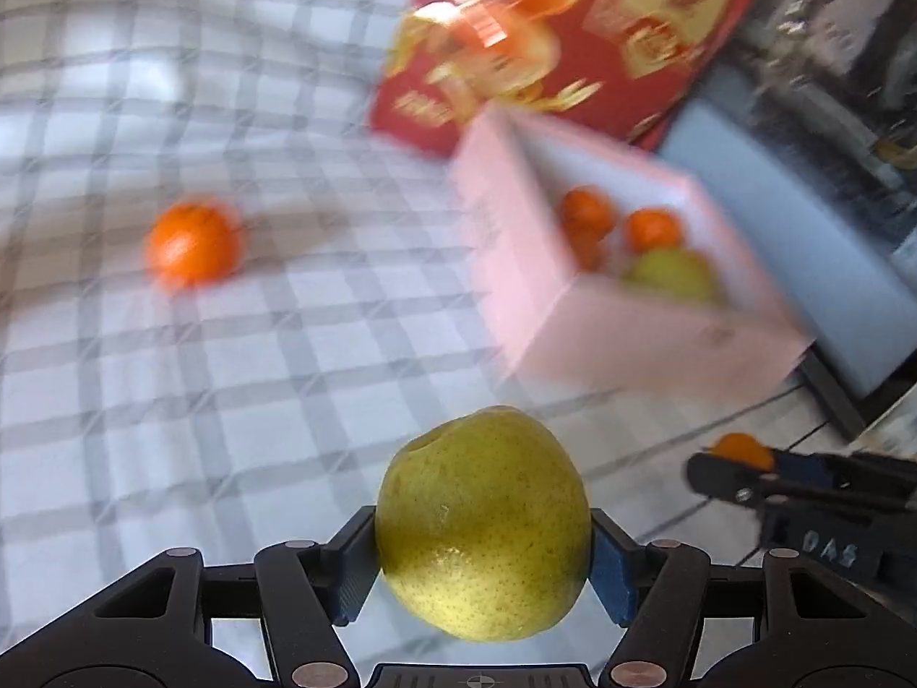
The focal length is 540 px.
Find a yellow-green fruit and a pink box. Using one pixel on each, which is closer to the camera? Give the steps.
Yellow-green fruit: at (483, 509), depth ≈ 11.6 cm
Pink box: at (563, 324), depth ≈ 25.0 cm
Compare the depths: 11.6 < 25.0
Closer: yellow-green fruit
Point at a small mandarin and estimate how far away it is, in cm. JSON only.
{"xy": [651, 229], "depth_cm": 39.2}
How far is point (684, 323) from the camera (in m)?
0.266
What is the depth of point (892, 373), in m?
0.333
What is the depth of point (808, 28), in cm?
33.0
